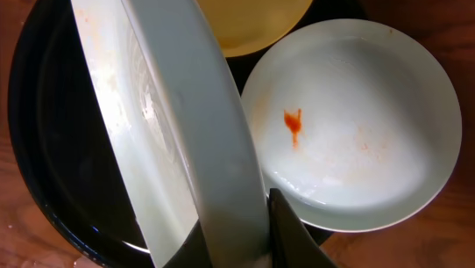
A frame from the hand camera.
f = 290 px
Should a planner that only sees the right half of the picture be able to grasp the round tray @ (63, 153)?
No.
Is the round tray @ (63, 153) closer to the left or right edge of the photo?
Left.
